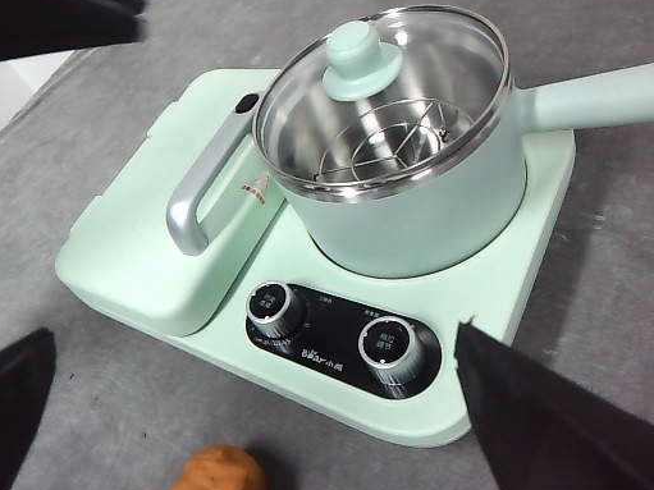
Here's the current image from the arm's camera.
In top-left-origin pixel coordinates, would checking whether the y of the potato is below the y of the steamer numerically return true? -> No
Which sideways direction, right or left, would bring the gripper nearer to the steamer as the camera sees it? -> Right
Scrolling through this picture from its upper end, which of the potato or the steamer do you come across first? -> The steamer
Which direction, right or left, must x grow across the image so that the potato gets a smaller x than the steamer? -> Right
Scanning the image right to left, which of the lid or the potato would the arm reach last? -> The potato
